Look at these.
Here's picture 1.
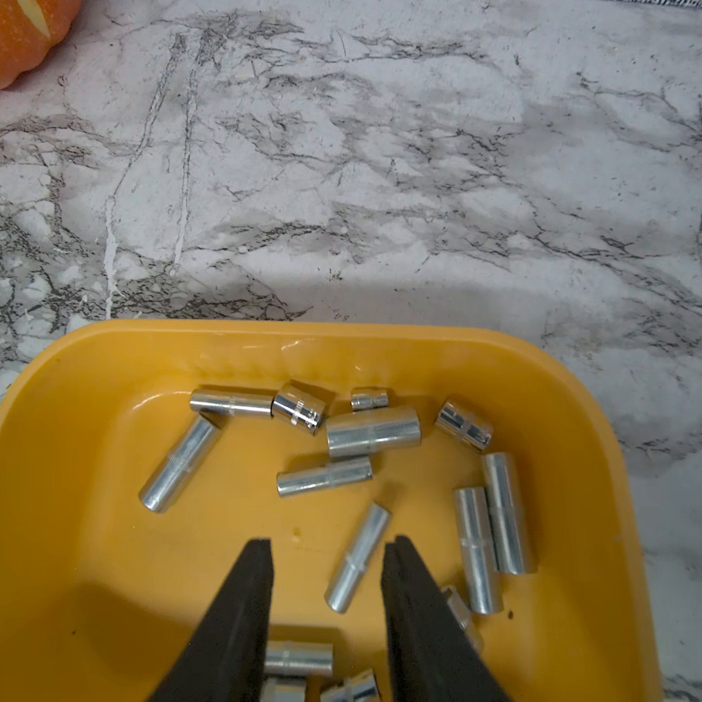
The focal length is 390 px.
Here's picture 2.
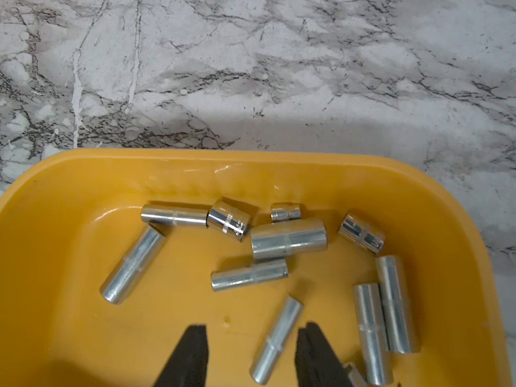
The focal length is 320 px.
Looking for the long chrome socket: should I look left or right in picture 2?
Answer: Left
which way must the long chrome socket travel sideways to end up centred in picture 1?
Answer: Right
